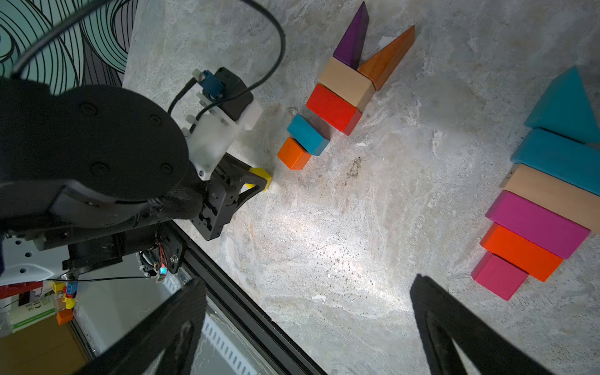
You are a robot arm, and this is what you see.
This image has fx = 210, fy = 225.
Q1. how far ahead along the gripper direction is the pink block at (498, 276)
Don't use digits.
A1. Seventy-nine millimetres.

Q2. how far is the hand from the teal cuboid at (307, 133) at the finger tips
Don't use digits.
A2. Two hundred two millimetres.

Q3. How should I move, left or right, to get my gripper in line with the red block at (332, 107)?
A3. Right.

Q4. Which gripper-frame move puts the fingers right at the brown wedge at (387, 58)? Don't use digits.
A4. Right: eighty-six millimetres, up: one hundred millimetres, forward: one hundred ninety-five millimetres.

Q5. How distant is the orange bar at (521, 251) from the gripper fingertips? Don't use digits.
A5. Two hundred seventeen millimetres.

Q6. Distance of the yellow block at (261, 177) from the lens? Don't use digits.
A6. Two hundred ninety-four millimetres.

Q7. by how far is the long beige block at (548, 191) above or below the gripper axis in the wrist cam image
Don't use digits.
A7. Up: three millimetres.

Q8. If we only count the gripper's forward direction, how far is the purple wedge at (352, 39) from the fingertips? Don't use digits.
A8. Two hundred twenty-two millimetres.

